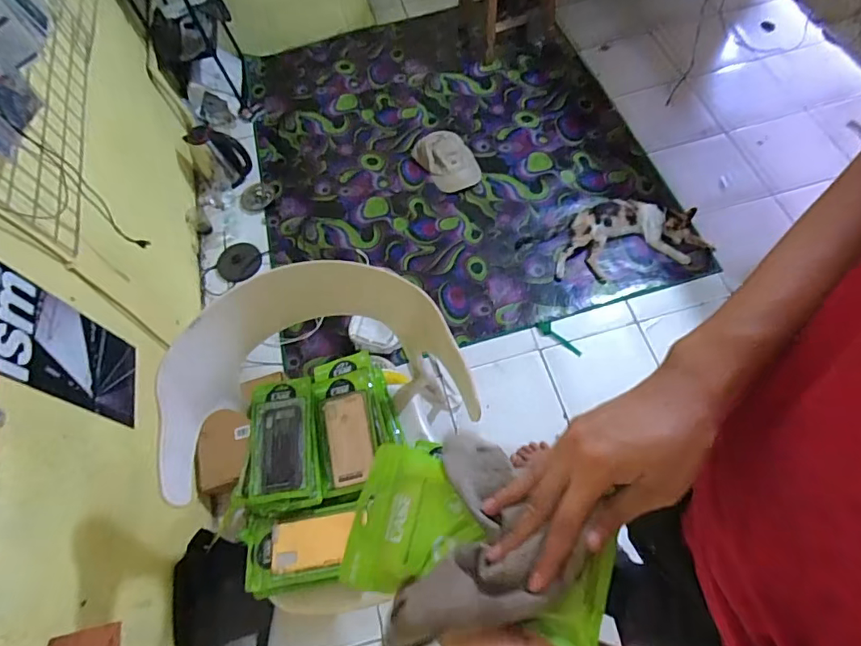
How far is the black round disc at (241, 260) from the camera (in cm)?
167.9
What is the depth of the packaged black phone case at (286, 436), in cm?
89.1
